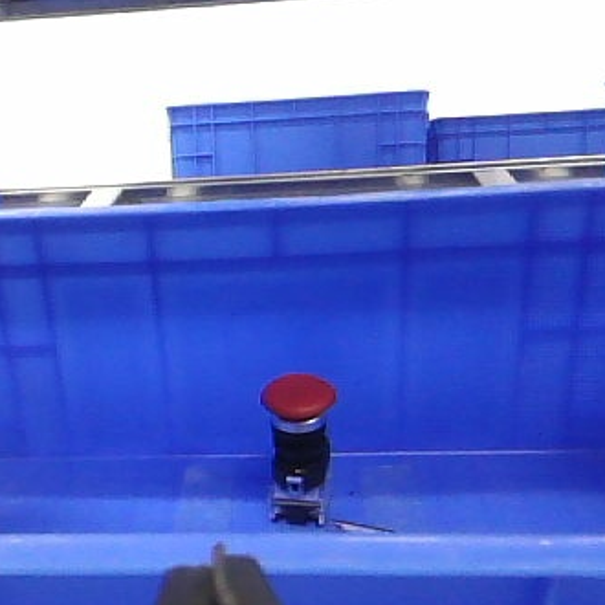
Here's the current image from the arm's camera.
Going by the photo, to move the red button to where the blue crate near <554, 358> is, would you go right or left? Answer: right
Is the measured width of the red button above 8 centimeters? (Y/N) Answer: N.
